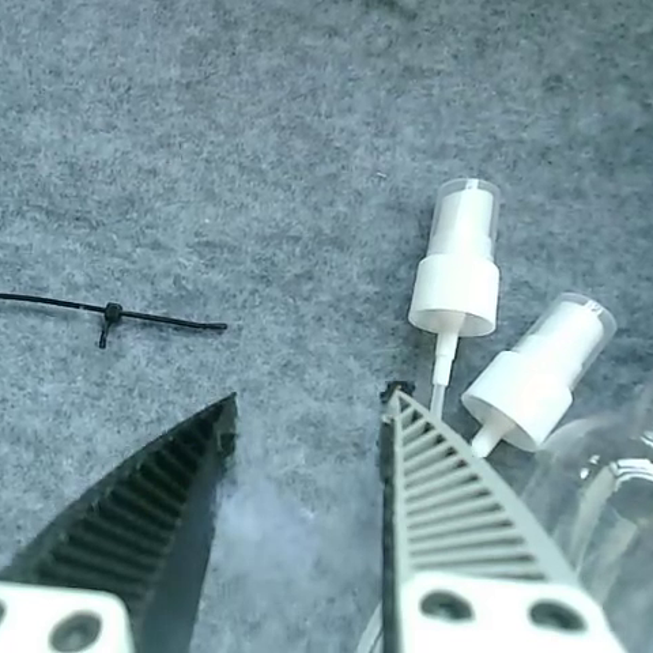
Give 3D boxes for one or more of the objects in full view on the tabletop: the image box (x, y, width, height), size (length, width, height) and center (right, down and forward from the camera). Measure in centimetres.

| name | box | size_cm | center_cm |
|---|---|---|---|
| white spray pump | [461, 292, 155, 165] | [5.0, 2.1, 1.9] | [5.4, 1.3, 17.4] |
| white spray pump | [409, 178, 90, 240] | [6.9, 2.1, 2.0] | [3.4, -1.1, 17.8] |

